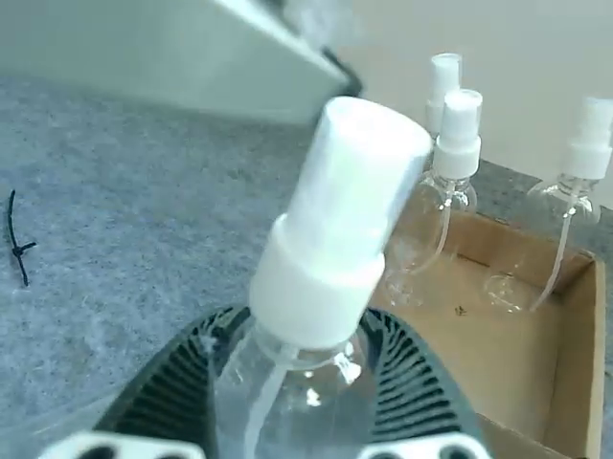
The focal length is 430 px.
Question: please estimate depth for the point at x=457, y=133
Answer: roughly 8.1 in

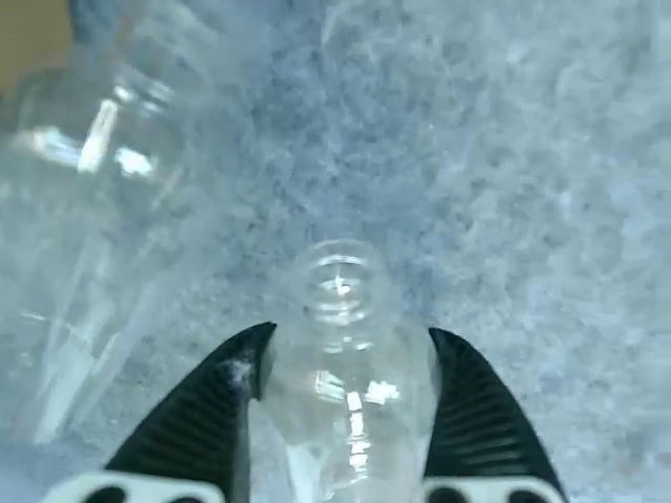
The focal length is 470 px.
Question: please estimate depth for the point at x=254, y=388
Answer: roughly 4.0 in

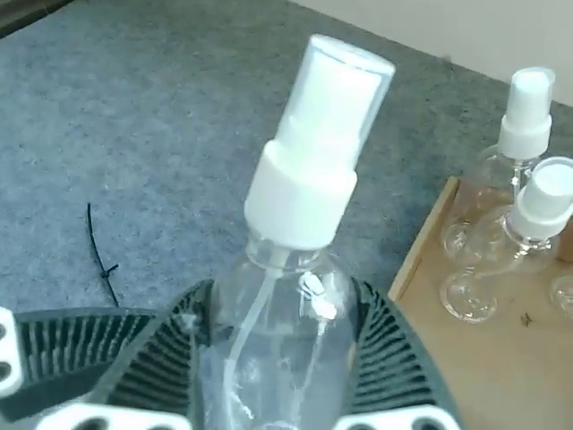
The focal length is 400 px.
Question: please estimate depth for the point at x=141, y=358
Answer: roughly 3.4 in

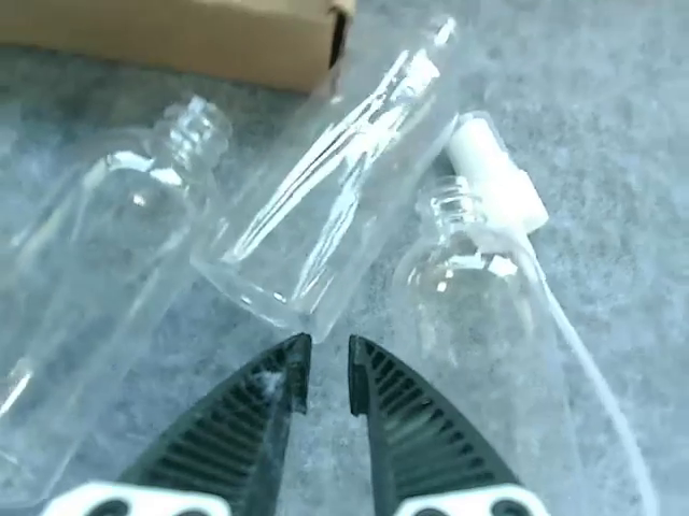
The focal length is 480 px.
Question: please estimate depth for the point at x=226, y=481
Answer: roughly 3.2 in

